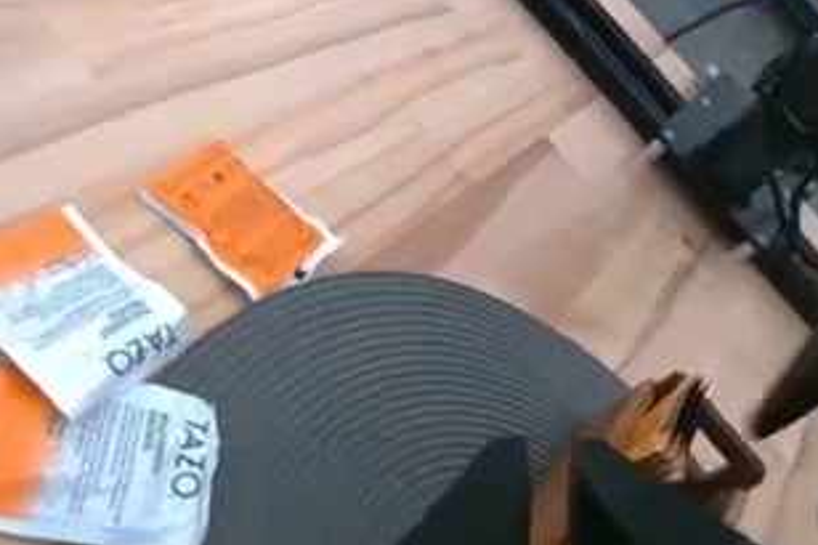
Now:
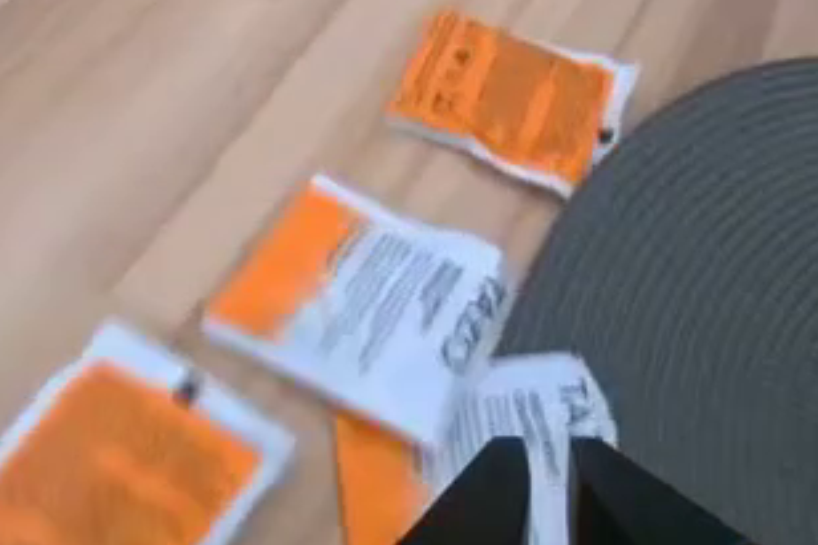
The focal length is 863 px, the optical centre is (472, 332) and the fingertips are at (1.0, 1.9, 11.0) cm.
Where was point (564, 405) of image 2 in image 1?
[184, 433]
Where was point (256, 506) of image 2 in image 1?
out of view
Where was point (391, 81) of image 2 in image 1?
[158, 169]
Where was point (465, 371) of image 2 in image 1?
[119, 379]
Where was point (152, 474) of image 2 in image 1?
out of view
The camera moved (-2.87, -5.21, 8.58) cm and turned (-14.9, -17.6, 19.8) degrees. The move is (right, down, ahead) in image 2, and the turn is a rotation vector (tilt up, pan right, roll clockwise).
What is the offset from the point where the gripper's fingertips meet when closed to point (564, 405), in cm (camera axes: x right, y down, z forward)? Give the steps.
Match in image 1: (184, 433)
Lens distortion: small
Corrected for the turn = (184, 433) rotated by (14.9, 17.6, -19.8) degrees = (467, 253)
Shift in y = 253 − 405 = -152 px
Pixels from centre = 253 − 332 = -79 px
Depth = (focal length × move down − pixels from centre × move ahead) ÷ shift = (863 × (-5.21) − (-79) × 8.58) ÷ (-152) = (-4496.23 − (-677.82)) ÷ (-152) = -3818.41 ÷ (-152) = 25.1 cm
Right of the camera = (x − centre x) × depth ÷ focal length = (564 − 472) × 25.1 ÷ 863 = 2.7 cm
Down from the camera = (y − centre y) × depth ÷ focal length = (405 − 332) × 25.1 ÷ 863 = 2.1 cm
From the fingertips = (right, down, depth) − fingertips = (2.7, 2.1, 25.1) − (1.0, 1.9, 11.0) = (1.7, 0.2, 14.1) cm
If I closed now, would that point be between the fingertips? no
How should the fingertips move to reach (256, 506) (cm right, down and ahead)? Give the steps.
Match in image 1: out of view, so can't triangulate
Depth ≈ 22.7 cm
Right of the camera = (x − centre x) × depth ÷ focal length = (256 − 472) × 22.7 ÷ 863 = -5.7 cm
Down from the camera = (y − centre y) × depth ÷ focal length = (506 − 332) × 22.7 ÷ 863 = 4.6 cm
From the fingertips = (right, down, depth) − fingertips = (-5.7, 4.6, 22.7) − (1.0, 1.9, 11.0) = (-6.7, 2.7, 11.7) cm
If I closed now, would that point be between the fingertips? no
